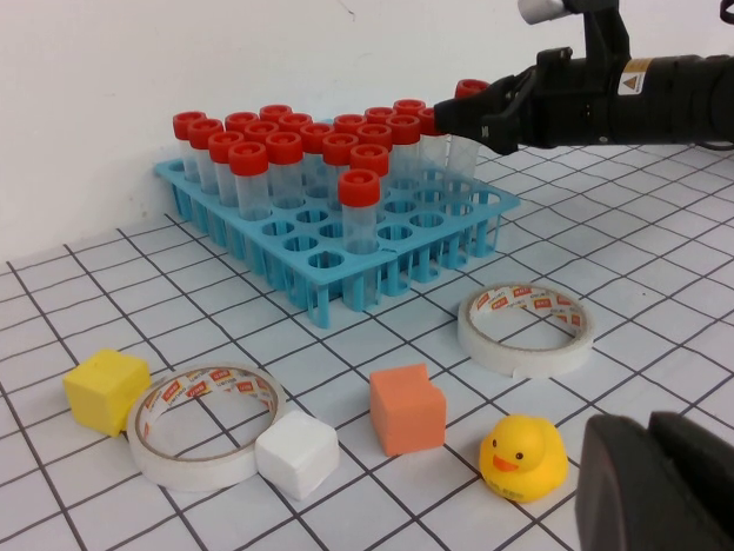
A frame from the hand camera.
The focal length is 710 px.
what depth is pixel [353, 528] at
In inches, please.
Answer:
The camera is 14.7 inches from pixel [353, 528].
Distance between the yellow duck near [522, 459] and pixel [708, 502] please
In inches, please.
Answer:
roughly 11.4 inches
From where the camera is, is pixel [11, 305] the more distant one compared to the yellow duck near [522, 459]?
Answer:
Yes
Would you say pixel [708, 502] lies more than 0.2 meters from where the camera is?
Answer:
No
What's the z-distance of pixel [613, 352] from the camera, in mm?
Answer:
Estimated at 501 millimeters.
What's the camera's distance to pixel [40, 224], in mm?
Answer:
Around 640 millimeters.
